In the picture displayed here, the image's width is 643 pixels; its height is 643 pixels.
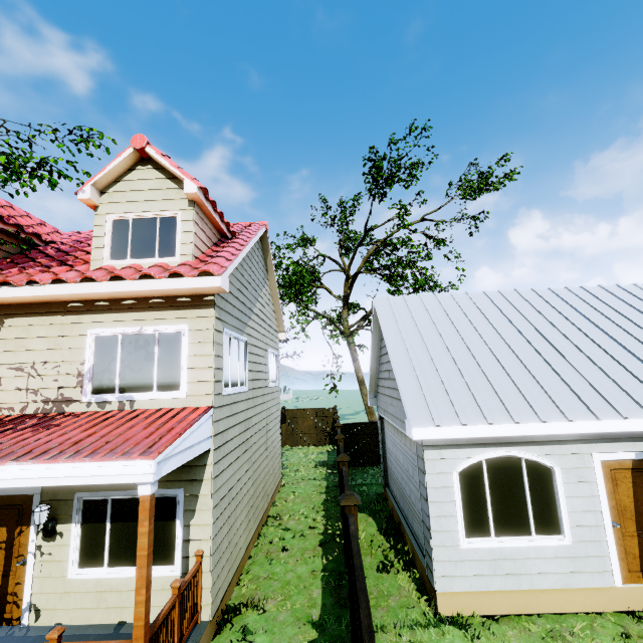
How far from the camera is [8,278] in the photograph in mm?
6047

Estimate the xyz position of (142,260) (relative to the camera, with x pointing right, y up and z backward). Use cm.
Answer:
(-367, 124, -658)

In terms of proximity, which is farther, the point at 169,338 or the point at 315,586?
the point at 315,586

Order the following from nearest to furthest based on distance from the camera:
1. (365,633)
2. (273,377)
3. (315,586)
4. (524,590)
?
(365,633)
(524,590)
(315,586)
(273,377)

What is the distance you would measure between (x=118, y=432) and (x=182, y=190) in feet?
16.0

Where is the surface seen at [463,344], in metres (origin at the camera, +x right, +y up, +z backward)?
(3.41, -0.54, -7.71)

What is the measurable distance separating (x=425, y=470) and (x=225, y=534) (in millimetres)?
4138

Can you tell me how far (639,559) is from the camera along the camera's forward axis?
582cm

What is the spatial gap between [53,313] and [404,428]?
7913 millimetres

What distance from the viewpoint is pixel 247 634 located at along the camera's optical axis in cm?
558

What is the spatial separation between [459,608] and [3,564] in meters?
8.17

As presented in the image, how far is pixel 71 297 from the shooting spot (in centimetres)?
626

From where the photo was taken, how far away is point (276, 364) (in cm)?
1354

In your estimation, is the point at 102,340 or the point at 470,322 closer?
the point at 102,340

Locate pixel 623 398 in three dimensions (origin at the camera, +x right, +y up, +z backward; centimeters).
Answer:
(574, -146, -611)

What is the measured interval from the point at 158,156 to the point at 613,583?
11.8 meters

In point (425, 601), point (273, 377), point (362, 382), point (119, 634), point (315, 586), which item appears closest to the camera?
point (119, 634)

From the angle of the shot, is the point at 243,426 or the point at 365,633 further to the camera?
the point at 243,426

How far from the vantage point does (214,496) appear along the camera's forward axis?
5891mm

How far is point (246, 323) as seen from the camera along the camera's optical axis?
8.77 m

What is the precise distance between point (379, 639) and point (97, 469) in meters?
5.27

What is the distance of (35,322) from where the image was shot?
6414 millimetres

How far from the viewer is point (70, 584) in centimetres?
560
